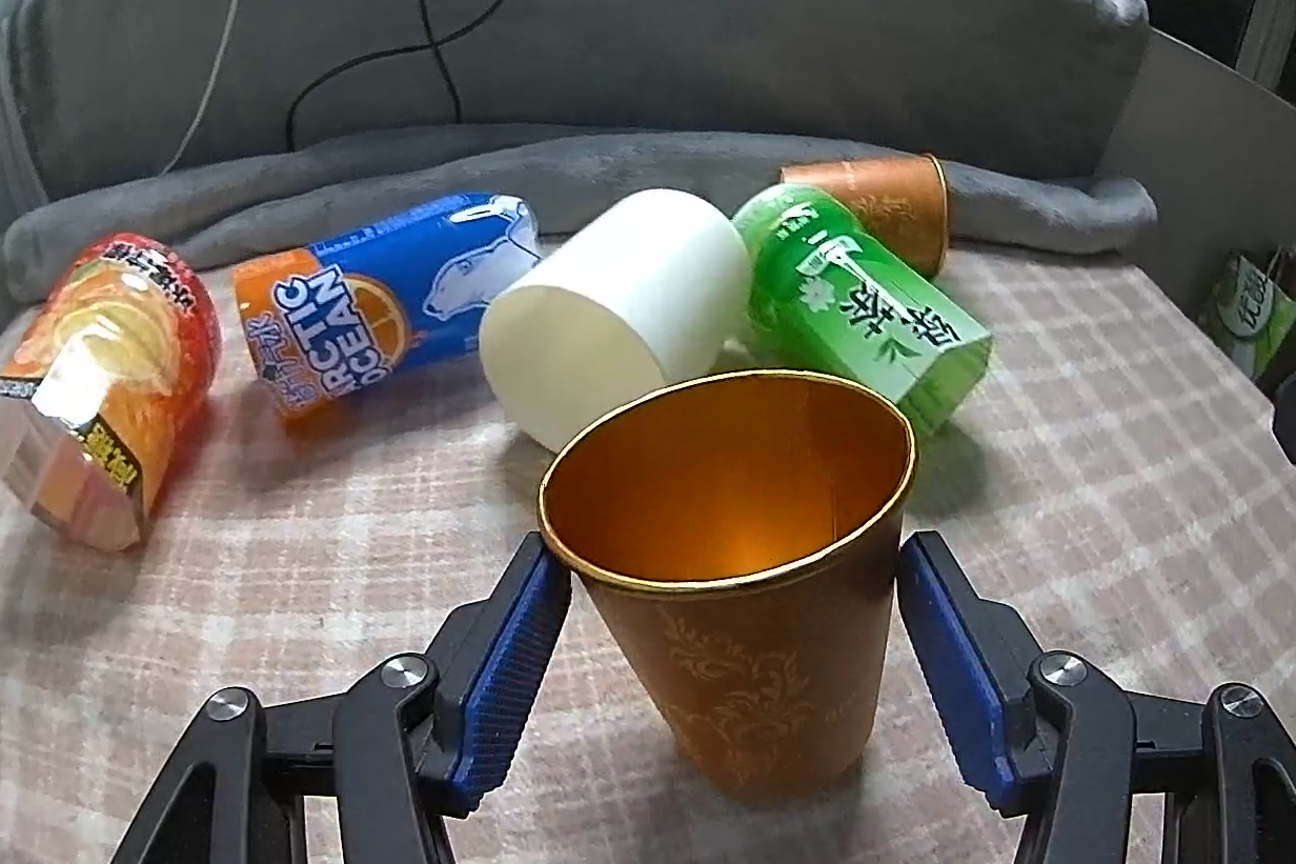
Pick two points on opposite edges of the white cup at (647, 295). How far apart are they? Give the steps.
True span ≈ 10.8 cm
Edges: (486, 379), (743, 246)
Apparent span = √((743 - 486)² + (379 - 246)²) = 289 px
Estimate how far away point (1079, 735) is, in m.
0.062
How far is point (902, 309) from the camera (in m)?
0.226
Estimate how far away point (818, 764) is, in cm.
13.0
